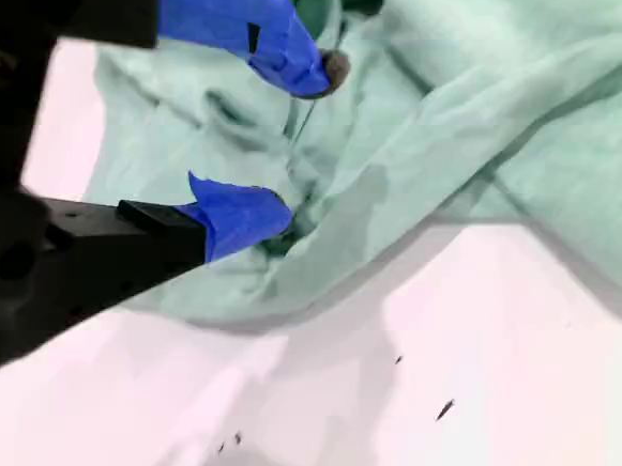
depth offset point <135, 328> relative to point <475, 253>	0.063m
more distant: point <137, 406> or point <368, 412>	Point <137, 406>
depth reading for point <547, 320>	0.143m
